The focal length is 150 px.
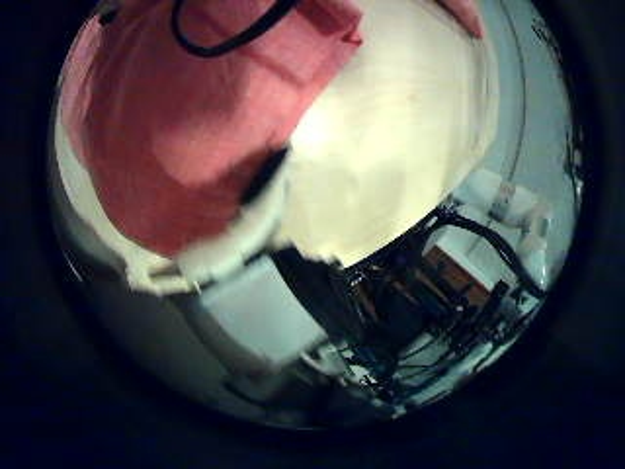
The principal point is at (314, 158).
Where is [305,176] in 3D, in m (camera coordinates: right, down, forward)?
(-0.005, 0.010, 0.078)

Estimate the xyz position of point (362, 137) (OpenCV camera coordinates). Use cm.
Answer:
(2.7, -1.2, 8.3)

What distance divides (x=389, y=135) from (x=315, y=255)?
0.339ft

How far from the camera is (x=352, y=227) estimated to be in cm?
10.7

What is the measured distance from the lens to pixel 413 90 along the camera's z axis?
0.09 m

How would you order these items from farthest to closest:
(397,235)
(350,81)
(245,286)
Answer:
(397,235) → (245,286) → (350,81)

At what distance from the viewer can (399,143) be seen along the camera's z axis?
9.6 centimetres

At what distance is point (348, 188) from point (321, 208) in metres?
0.02

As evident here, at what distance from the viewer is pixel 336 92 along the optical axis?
6.9 cm

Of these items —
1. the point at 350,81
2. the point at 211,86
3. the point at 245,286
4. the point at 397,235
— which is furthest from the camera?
the point at 397,235

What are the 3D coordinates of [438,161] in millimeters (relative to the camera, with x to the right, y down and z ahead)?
(133, 3, 130)

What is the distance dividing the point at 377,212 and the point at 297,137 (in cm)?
9.1

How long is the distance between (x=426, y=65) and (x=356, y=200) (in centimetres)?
11.9

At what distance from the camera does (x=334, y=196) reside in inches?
3.51

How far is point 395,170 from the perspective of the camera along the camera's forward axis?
0.10 metres

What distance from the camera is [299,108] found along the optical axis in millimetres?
65

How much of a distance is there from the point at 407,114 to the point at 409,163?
41 mm

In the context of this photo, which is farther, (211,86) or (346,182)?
(346,182)

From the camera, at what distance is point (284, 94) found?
0.06 m

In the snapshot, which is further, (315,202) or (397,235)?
(397,235)

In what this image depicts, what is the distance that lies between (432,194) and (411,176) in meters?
0.08

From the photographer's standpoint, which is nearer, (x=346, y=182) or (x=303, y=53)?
(x=303, y=53)

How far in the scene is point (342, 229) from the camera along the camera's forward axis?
0.10m
